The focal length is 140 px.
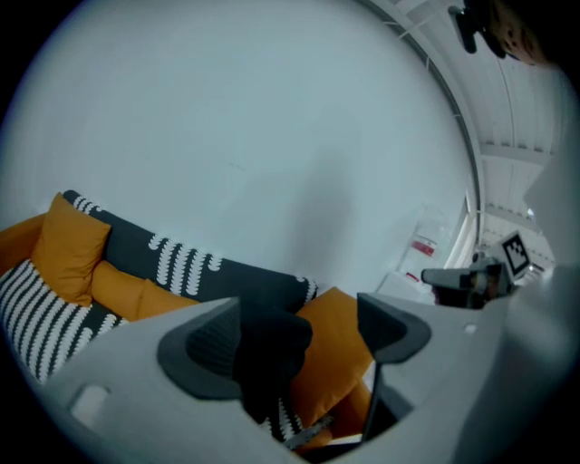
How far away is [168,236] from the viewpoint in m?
0.457

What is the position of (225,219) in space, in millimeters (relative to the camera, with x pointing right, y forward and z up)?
(-273, 512, 48)

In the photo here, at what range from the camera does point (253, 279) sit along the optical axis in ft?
1.871

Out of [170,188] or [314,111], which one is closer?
[170,188]

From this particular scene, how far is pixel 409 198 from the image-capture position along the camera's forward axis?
2.600ft

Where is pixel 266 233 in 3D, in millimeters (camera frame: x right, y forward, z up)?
(-114, 579, -7)

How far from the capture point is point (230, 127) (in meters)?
0.413

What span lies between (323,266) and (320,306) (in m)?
0.216

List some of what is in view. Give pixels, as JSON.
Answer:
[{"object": "backpack", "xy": [272, 349]}]

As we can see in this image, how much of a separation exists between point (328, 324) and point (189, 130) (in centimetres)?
93.5

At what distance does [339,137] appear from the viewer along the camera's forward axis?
54.0cm

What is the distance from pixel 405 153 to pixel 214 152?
1.075m

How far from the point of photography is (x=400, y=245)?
2.974ft

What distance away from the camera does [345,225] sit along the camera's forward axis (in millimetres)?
688

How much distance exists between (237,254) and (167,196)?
378mm

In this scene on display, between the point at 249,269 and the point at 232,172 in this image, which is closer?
the point at 232,172

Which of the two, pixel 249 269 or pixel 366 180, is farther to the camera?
pixel 366 180

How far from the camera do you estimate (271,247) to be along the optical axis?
605 millimetres
